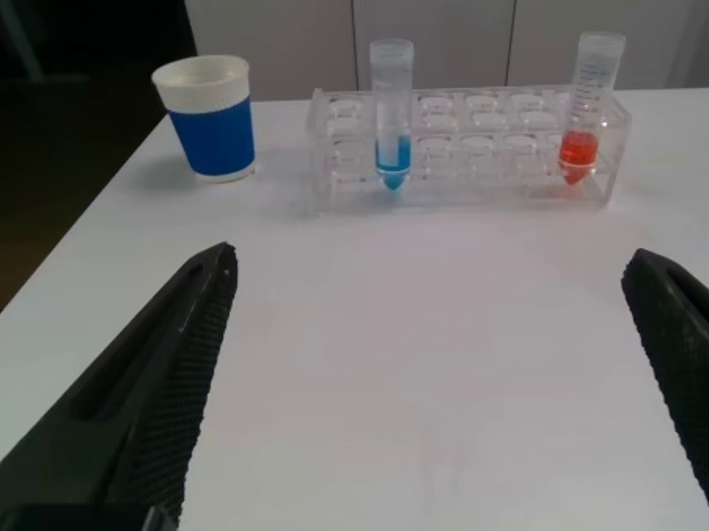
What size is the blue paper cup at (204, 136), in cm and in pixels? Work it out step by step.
Actual span: about 10.7 cm
Opposite edges: (200, 57), (207, 180)
Span in the image = sqrt((207 - 200)^2 + (180 - 57)^2) = 123 px
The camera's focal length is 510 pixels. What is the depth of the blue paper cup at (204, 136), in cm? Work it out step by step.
Distance from the camera = focal length * actual span / span in the image = 510 * 10.7 / 123 = 44.4 cm
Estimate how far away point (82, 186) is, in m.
2.00
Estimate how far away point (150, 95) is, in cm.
269.3
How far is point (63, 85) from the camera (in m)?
2.83
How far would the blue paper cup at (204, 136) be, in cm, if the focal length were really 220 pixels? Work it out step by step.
Distance from the camera = focal length * actual span / span in the image = 220 * 10.7 / 123 = 19.1 cm
